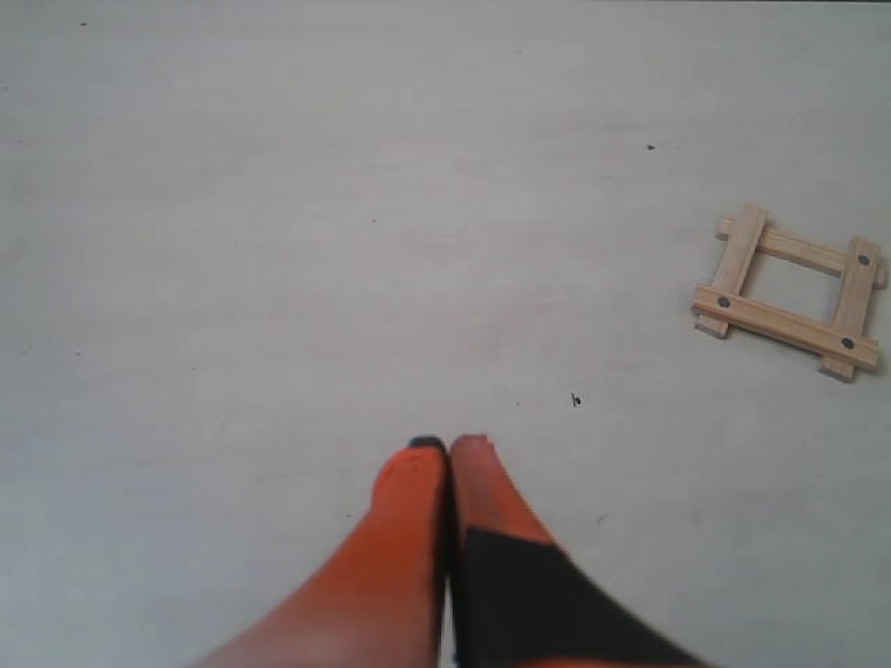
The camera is 35.0 cm above the work surface.
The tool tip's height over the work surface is 23.4 cm.
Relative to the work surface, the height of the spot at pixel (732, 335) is 0.0 cm.
